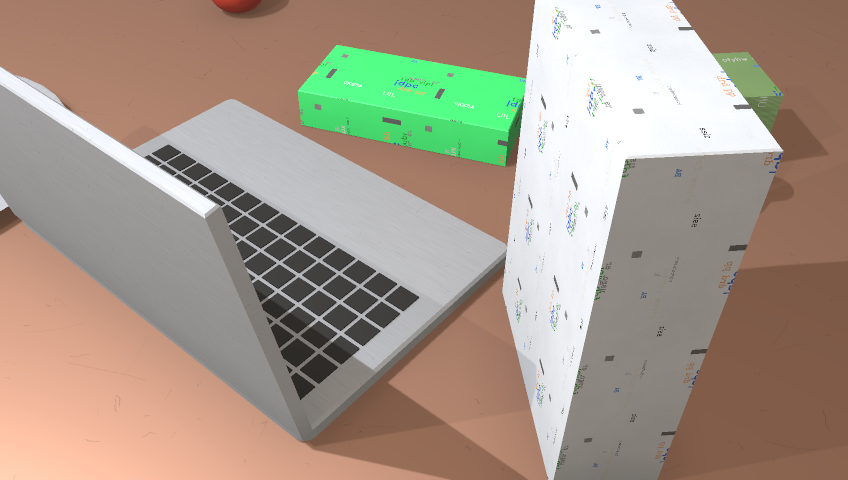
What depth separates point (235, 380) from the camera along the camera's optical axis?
459mm

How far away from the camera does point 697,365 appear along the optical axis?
14.62 inches

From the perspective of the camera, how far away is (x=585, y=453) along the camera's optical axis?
16.22 inches

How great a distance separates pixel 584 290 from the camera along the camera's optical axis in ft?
1.138

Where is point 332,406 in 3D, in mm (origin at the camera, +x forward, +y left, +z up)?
(460, 52, -95)

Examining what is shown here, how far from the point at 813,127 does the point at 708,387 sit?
12.95 inches

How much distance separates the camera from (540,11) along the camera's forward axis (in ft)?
1.297

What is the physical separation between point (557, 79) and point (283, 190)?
291 mm

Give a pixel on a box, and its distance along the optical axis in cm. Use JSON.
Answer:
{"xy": [415, 104], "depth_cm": 65.4}

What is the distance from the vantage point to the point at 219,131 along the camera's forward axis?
0.662m

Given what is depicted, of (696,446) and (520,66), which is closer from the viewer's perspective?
(696,446)

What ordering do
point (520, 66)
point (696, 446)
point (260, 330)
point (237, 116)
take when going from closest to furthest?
point (260, 330) → point (696, 446) → point (237, 116) → point (520, 66)

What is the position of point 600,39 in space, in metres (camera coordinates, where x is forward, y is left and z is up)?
(0.349, -0.077, 0.087)

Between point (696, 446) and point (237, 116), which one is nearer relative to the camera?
point (696, 446)

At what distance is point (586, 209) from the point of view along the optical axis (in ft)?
1.105

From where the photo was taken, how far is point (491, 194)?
0.625m

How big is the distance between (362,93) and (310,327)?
24.1cm

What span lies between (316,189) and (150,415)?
8.38 inches
